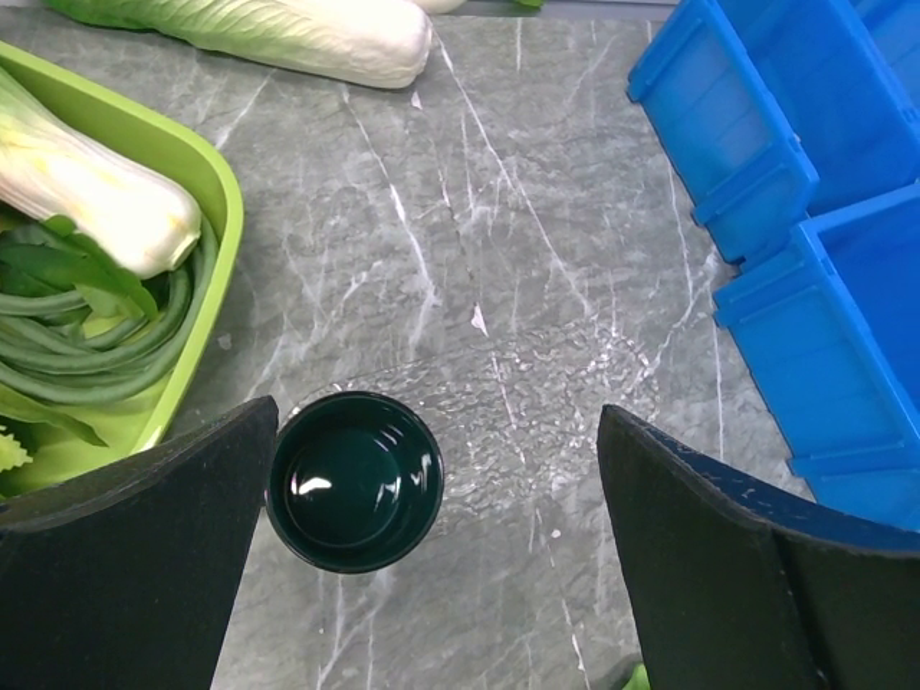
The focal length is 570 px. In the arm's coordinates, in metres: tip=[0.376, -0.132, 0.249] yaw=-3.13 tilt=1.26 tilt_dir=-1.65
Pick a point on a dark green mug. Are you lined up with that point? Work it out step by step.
Dark green mug: at (355, 480)
Where the gripper would land if it went straight down: (348, 498)
Error right in the picture ~ 0.004 m
Error up in the picture ~ 0.011 m
Picture right, in the arm's axes = (cos(yaw), sin(yaw)) = (cos(-3.13), sin(-3.13)) = (-1.000, -0.012)
Picture up, in the arm's axes = (-sin(yaw), cos(yaw)) = (0.012, -1.000)
Move = error right * picture right + error up * picture up = 0.004 * (-1.000, -0.012) + 0.011 * (0.012, -1.000) = (-0.004, -0.011) m
Goal = tip + move = (0.376, -0.132) + (-0.004, -0.011) = (0.372, -0.143) m
Distance to move = sqrt((-0.004)**2 + (-0.011)**2) = 0.012 m
Lined up (within 0.02 m)? 0.012 < 0.02, so yes
